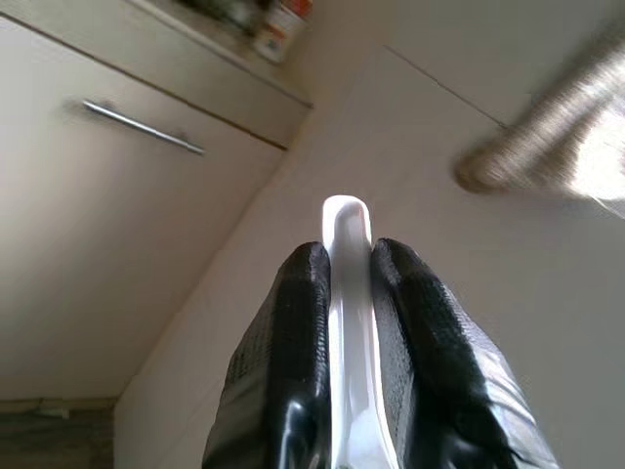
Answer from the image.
Can you tell me which is farther away, the spot at (x=12, y=73) or the thin glossy white utensil handle at (x=347, y=223)?
1) the spot at (x=12, y=73)
2) the thin glossy white utensil handle at (x=347, y=223)
1
Can you tell me whether the spot at (x=257, y=56) or the spot at (x=59, y=28) is closer to the camera?
1) the spot at (x=59, y=28)
2) the spot at (x=257, y=56)
1
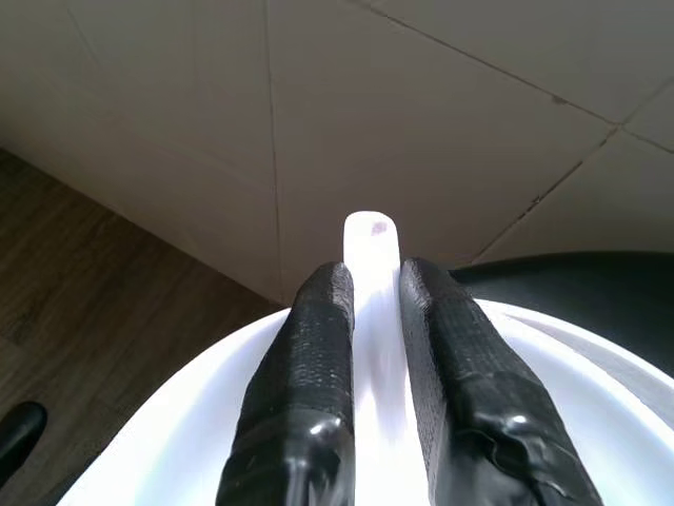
Can you tell me which is farther away, the spot at (x=561, y=339) or the spot at (x=93, y=200)?
1) the spot at (x=93, y=200)
2) the spot at (x=561, y=339)
1
Can you tell me whether the spot at (x=612, y=468) or the spot at (x=162, y=52) is closer to the camera?
1) the spot at (x=612, y=468)
2) the spot at (x=162, y=52)
1
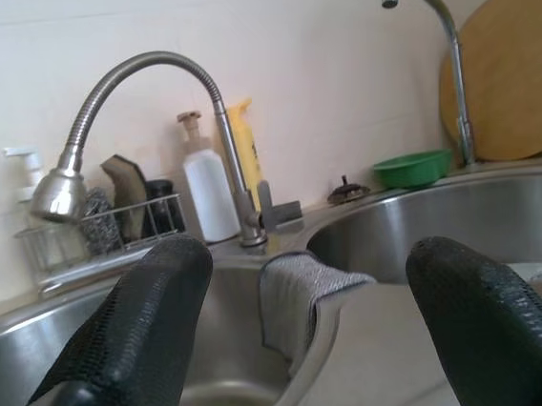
Can you tell me which is farther away, the spot at (x=483, y=333) or the grey cloth at (x=306, y=299)?
1) the grey cloth at (x=306, y=299)
2) the spot at (x=483, y=333)
1
Can you tell me whether the spot at (x=355, y=374) or the spot at (x=157, y=221) is closer to the camera?
1) the spot at (x=355, y=374)
2) the spot at (x=157, y=221)
1
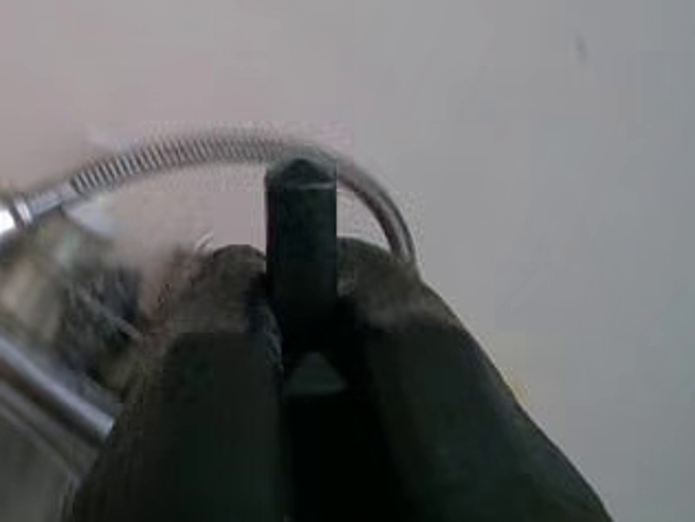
Can you tell me which is farther away, the spot at (x=117, y=335) or the spot at (x=82, y=194)?
1) the spot at (x=82, y=194)
2) the spot at (x=117, y=335)
2
Can you tell me whether the spot at (x=368, y=309) or the spot at (x=106, y=331) is closer to the camera?
1) the spot at (x=106, y=331)
2) the spot at (x=368, y=309)
2
